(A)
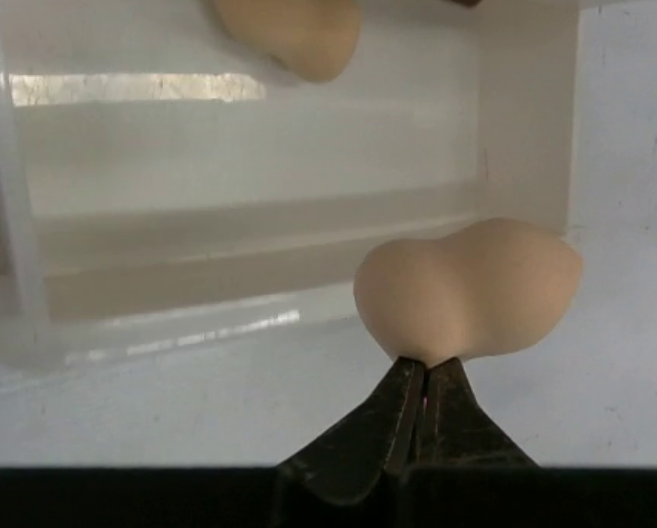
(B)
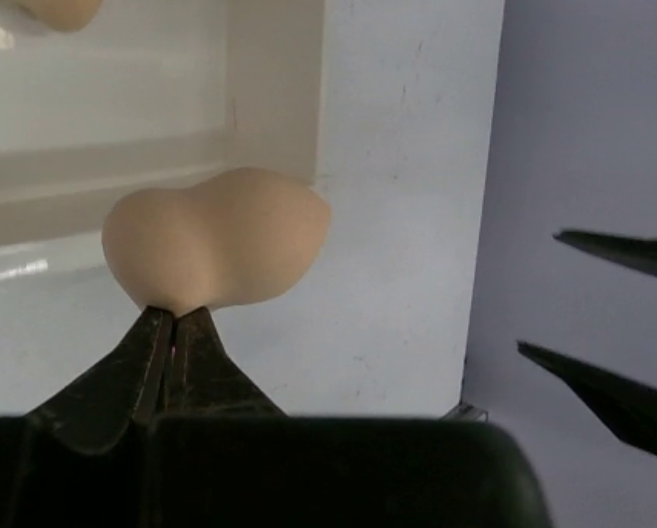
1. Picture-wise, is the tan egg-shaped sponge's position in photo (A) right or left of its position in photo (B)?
right
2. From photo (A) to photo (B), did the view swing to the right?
yes
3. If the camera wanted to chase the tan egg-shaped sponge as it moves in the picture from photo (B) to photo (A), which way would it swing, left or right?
right
